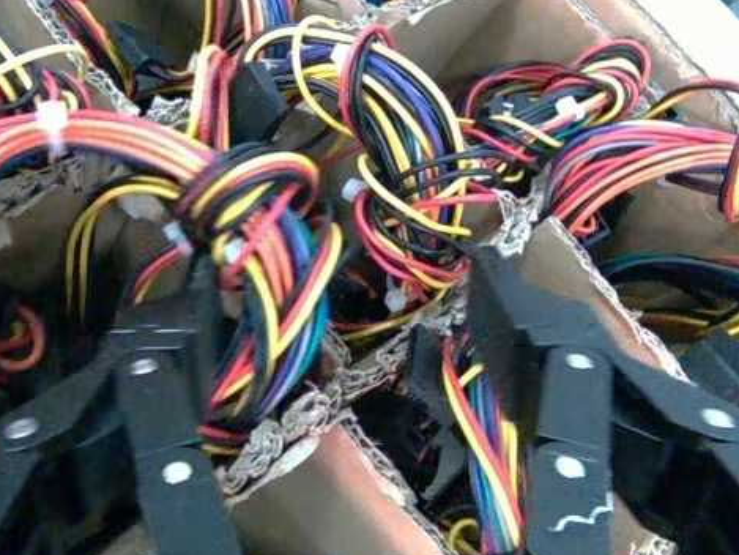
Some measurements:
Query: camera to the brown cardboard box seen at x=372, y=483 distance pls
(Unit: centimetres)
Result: 16.7 centimetres
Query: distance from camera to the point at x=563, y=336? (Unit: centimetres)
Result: 11.8 centimetres
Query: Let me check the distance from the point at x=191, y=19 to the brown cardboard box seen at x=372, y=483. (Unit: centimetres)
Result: 18.7 centimetres
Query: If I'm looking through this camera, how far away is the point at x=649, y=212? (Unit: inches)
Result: 10.9 inches
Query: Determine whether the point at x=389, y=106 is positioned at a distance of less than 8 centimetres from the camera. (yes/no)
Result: no
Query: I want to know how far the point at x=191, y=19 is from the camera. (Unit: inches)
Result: 10.1 inches
